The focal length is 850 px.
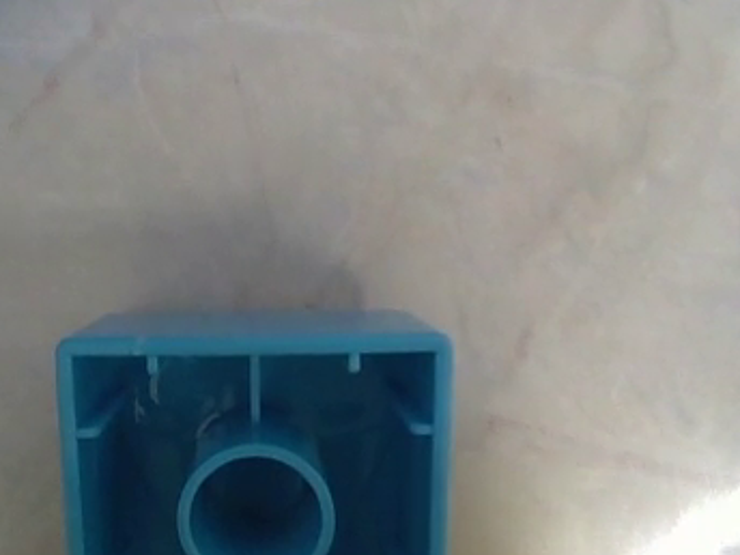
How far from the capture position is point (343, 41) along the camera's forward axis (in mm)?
91

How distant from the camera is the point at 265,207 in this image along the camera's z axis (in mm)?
90

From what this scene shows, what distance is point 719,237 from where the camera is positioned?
0.319 ft

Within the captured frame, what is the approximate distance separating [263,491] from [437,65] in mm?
48

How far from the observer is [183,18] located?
0.290 ft

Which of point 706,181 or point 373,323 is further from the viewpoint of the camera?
point 706,181

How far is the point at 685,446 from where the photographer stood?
0.098 metres

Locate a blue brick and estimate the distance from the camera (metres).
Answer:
[257,506], 0.082 metres

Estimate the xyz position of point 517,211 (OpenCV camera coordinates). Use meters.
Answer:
(0.015, -0.007, 0.094)

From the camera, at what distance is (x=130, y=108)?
0.288 feet

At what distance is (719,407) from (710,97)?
34 millimetres

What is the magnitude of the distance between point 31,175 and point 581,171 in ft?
0.193

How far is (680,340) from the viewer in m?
0.097

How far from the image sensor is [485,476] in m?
0.095

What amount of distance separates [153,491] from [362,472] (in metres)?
0.021

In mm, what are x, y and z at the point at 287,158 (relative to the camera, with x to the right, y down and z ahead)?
(-9, -13, 90)
